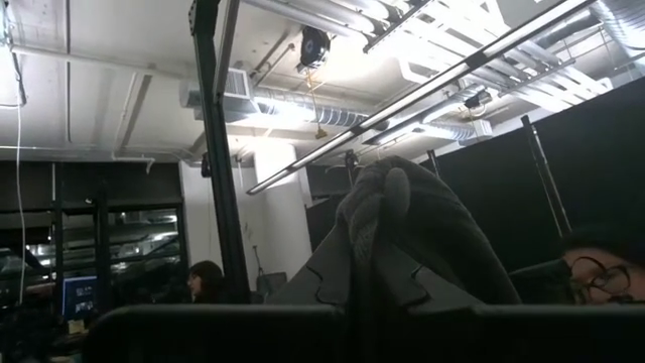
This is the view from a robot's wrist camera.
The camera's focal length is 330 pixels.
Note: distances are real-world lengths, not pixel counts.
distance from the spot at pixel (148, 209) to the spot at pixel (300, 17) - 3.29 m
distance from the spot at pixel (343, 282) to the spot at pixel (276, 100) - 3.19 m
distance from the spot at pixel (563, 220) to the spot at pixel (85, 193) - 4.56 m
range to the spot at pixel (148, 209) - 4.15 m
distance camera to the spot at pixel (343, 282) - 0.07 m
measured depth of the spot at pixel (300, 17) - 2.00 m
